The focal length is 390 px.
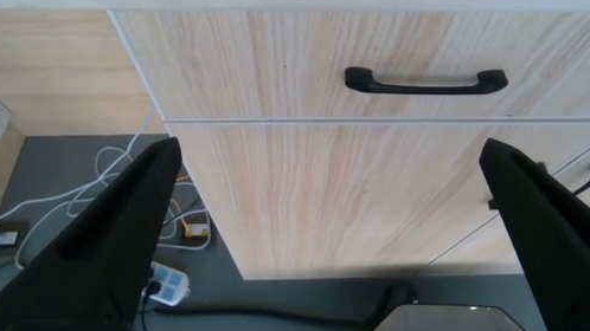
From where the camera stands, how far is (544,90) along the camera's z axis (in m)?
0.330

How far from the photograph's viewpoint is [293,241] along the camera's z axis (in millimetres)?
698

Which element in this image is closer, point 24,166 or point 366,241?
point 366,241

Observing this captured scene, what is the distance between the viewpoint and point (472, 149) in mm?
420

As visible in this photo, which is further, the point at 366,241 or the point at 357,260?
the point at 357,260

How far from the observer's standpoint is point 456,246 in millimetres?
761

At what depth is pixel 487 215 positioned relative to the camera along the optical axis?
0.612 meters

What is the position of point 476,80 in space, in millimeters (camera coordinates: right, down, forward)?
(149, -70, 319)

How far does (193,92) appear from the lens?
0.319 meters

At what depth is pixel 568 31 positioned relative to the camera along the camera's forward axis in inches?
10.61

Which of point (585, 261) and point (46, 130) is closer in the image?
point (585, 261)

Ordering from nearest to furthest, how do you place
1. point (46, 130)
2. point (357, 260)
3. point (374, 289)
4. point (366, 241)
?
point (366, 241) → point (357, 260) → point (374, 289) → point (46, 130)

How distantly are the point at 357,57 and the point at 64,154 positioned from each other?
108.1 centimetres

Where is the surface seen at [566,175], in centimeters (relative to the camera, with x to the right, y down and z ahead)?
(34.0, 1.3, 48.5)

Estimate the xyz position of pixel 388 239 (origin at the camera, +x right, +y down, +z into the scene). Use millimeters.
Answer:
(167, 132, 707)

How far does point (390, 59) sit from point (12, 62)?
3.099 ft

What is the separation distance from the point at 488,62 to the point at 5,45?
968mm

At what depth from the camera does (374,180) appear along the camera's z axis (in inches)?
18.94

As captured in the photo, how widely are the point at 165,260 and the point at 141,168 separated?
3.224 feet

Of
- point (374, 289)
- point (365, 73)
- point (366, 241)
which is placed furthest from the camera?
point (374, 289)

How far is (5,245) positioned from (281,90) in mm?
1034

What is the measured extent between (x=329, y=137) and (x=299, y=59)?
0.118 metres

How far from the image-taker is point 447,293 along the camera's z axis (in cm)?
102.8
